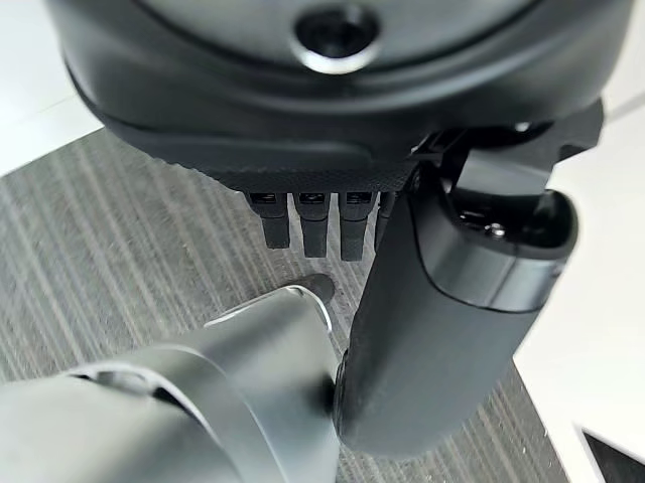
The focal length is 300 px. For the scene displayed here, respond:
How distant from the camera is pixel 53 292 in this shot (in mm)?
532

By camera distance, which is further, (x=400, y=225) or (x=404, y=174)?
(x=404, y=174)

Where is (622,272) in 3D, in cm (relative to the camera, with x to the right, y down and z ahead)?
(27.5, 1.7, 29.1)

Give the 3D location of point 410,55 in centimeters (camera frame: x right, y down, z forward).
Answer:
(1.0, -2.8, 4.3)

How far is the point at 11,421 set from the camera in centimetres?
9.1

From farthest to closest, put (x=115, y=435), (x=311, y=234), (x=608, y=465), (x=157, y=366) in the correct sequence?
1. (x=608, y=465)
2. (x=311, y=234)
3. (x=157, y=366)
4. (x=115, y=435)

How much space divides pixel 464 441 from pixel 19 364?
80.2 cm

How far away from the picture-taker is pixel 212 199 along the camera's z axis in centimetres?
53.9

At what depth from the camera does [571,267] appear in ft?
1.143

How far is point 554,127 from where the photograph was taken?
55mm

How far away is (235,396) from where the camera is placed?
0.375 ft

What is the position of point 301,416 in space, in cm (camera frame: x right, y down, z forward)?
(-1.5, 6.9, 13.0)

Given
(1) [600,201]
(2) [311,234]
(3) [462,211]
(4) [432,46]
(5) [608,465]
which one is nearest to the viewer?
(4) [432,46]

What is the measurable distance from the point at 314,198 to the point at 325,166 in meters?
0.062

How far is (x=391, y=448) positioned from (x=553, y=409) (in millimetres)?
614

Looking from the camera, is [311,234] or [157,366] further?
[311,234]

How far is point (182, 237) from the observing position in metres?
0.536

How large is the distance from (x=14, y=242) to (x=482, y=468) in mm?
928

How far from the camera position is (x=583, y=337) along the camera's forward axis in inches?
15.19

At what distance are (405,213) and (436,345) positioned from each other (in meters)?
0.031

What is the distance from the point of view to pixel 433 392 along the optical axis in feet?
0.263

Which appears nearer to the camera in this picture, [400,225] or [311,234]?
[400,225]

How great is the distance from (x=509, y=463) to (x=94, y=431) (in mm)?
694
